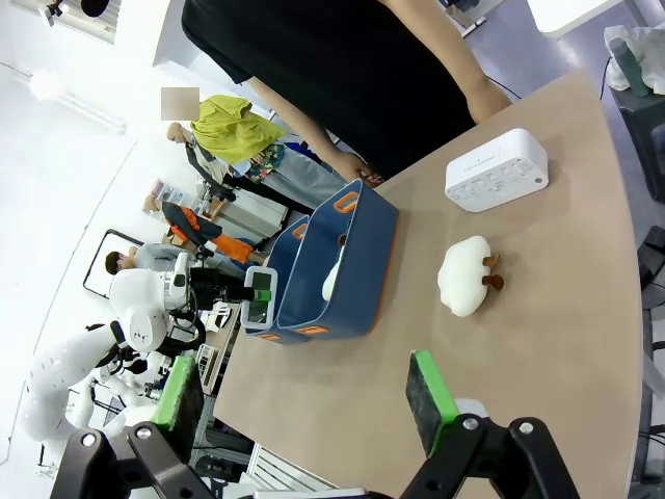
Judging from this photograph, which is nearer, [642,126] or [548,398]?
[548,398]

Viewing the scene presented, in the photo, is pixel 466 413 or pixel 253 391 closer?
pixel 466 413

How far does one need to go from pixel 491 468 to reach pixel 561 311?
300mm

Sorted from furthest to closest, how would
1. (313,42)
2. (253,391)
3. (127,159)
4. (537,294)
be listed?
(127,159), (253,391), (313,42), (537,294)

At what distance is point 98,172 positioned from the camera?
4275mm

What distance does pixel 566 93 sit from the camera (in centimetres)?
42.0

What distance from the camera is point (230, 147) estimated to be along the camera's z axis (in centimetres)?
211.7

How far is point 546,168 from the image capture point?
15.42 inches

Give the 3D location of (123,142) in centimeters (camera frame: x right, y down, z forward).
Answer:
(-289.2, -157.4, 448.5)

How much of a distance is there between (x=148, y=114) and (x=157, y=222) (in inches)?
56.60

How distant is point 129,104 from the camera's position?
13.157ft

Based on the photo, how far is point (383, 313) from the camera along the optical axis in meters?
0.595

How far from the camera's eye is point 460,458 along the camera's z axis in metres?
0.083

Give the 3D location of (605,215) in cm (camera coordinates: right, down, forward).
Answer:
(28.2, -4.3, 32.0)

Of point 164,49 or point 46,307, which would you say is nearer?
point 164,49

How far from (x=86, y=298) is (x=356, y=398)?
4656 millimetres

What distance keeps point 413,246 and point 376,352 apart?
17.8 cm

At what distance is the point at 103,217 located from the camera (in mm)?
4280

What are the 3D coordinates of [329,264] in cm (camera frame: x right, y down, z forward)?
(-0.7, 1.5, 81.0)

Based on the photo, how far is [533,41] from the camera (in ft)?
5.683

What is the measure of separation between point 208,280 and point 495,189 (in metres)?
0.562

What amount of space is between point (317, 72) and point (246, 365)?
0.802 metres

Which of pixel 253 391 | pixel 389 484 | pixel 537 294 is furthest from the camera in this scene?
pixel 253 391
